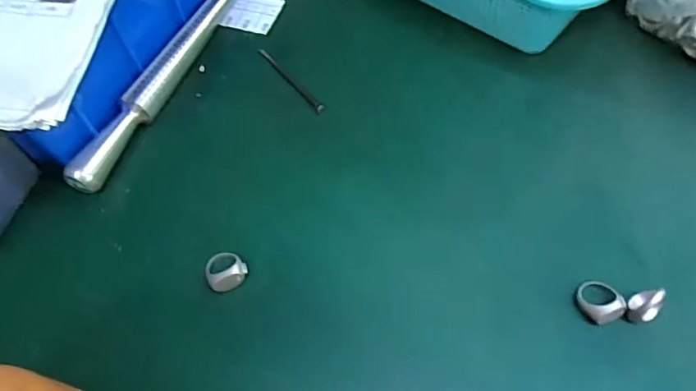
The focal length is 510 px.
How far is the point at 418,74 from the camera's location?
0.361 m

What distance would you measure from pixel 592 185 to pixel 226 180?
0.724ft

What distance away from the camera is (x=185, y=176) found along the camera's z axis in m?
0.327

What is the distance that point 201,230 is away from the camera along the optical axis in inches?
12.02

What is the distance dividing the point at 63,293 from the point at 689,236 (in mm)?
357

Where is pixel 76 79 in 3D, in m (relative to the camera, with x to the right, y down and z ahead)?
(-0.131, -0.056, 0.247)

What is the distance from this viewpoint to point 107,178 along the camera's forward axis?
318 mm

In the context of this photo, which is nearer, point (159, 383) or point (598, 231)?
point (159, 383)

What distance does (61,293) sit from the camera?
295mm

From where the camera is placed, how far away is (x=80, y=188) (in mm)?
307

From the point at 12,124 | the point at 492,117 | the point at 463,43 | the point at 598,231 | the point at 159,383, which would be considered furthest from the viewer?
the point at 463,43

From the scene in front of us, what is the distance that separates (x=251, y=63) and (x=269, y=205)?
120 mm

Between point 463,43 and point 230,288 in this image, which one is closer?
point 230,288

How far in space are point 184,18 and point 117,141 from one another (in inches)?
4.37

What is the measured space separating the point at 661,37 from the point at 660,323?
0.212 meters

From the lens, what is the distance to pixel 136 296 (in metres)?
0.286

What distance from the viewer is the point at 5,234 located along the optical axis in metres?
0.307

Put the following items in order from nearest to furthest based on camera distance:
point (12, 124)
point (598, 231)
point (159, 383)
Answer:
point (12, 124) < point (159, 383) < point (598, 231)

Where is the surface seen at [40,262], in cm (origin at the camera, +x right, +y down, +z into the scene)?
(-18.2, 4.0, 30.3)

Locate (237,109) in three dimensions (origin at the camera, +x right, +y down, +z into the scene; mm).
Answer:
(-75, -59, 351)

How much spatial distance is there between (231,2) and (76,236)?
21.0cm

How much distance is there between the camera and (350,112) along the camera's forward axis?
343mm
